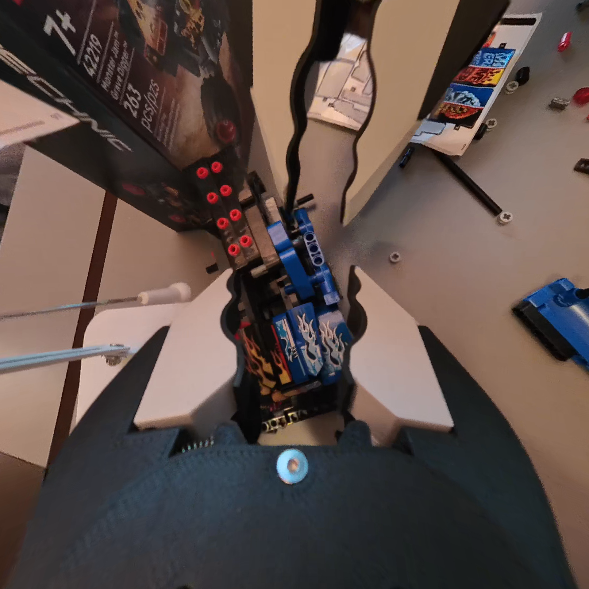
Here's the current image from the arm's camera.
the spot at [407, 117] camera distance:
3.9 in.
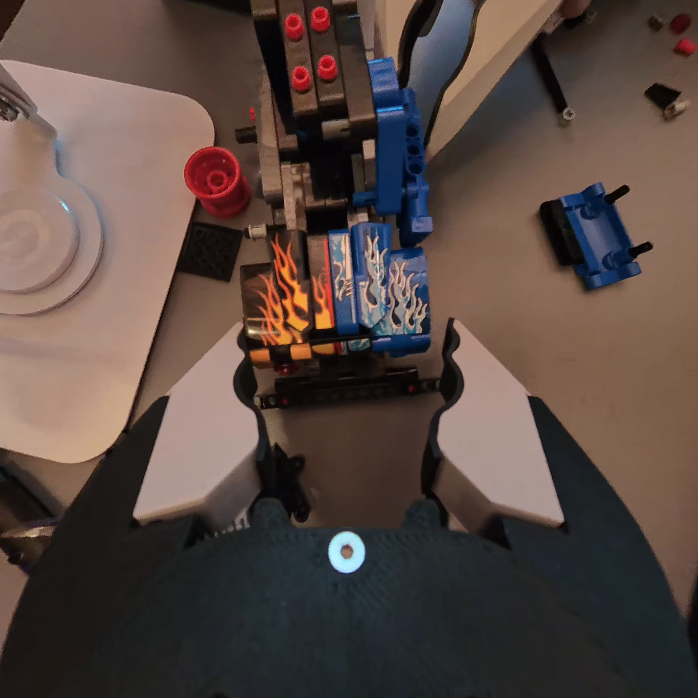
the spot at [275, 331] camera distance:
4.4 in.
